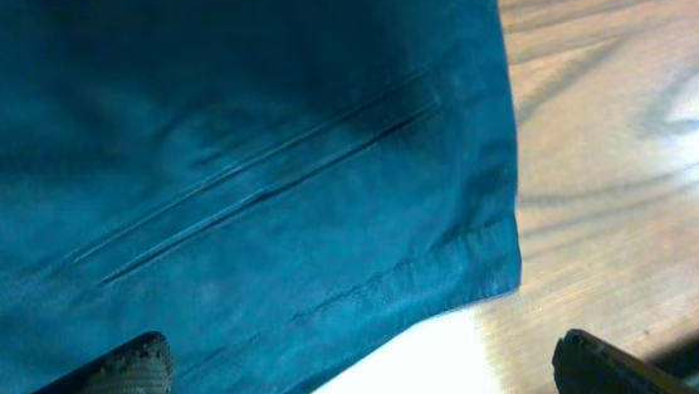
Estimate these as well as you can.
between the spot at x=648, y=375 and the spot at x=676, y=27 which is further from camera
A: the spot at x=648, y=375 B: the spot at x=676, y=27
B
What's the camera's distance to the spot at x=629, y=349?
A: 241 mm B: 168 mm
A
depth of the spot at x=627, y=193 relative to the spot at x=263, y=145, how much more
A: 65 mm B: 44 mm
B
